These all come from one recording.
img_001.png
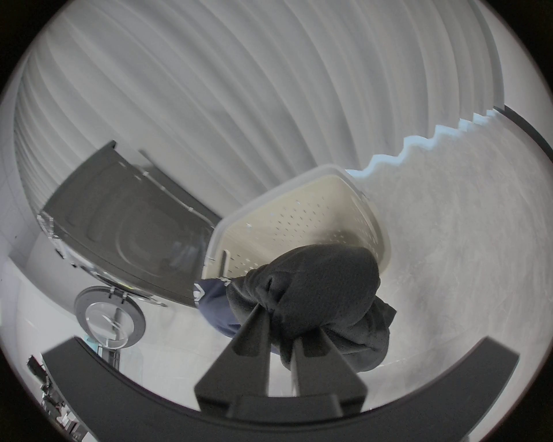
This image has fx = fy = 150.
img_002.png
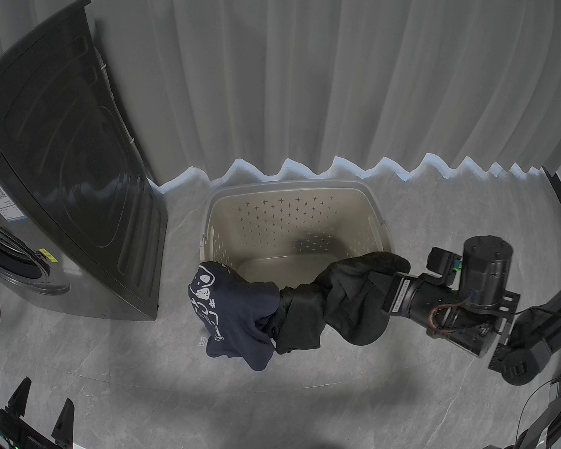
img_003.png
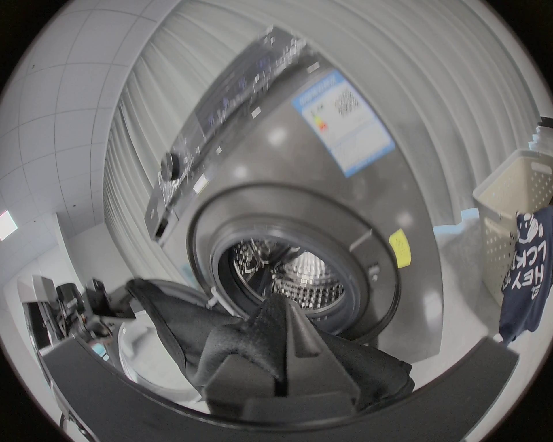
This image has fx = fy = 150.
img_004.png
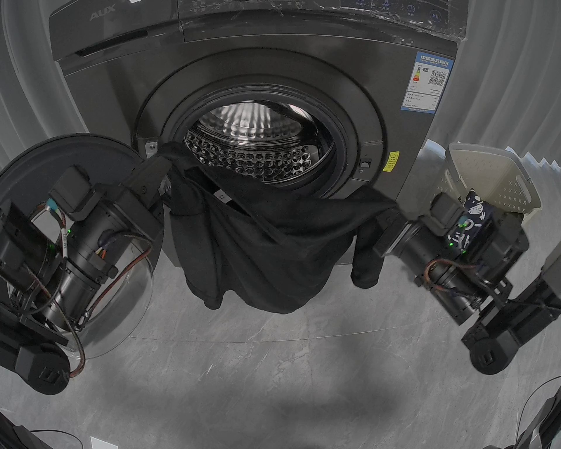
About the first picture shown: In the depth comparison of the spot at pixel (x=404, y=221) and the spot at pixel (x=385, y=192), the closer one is the spot at pixel (x=404, y=221).
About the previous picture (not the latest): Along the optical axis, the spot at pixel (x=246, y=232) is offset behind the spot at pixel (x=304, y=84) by 11 centimeters.
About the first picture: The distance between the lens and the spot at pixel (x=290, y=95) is 43 centimeters.
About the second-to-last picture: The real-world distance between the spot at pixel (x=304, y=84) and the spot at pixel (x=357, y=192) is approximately 14 centimeters.
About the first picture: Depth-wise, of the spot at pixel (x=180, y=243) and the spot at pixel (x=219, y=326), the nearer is the spot at pixel (x=219, y=326).
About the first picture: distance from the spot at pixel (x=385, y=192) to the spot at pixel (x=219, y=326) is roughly 75 centimeters
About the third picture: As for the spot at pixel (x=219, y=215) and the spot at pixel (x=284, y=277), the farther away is the spot at pixel (x=284, y=277).
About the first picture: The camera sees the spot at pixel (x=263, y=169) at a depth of 72 centimeters.
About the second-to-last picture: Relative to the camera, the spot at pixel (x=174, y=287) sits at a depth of 32 centimeters.
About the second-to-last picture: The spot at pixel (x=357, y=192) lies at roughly 16 centimeters from the camera.
